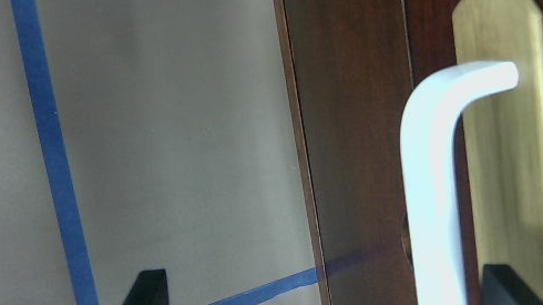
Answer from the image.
Q: Looking at this frame, how far are the fingertips from the drawer at pixel column 350, row 104?
(1) 470 mm (2) 89 mm (3) 155 mm (4) 270 mm
A: (2)
Q: Up or down, going by the wrist camera, to point the end effector at the brass-coloured metal plate at pixel column 511, row 193?
(1) up (2) down
A: (1)
Q: how far to the smooth white plastic-looking handle at pixel column 436, row 204 from the fingertips
(1) 10 mm (2) 17 mm (3) 29 mm (4) 48 mm
A: (4)
Q: can u tell if the brass-coloured metal plate at pixel column 511, row 193 is left or right of gripper
(1) right (2) left
A: (1)
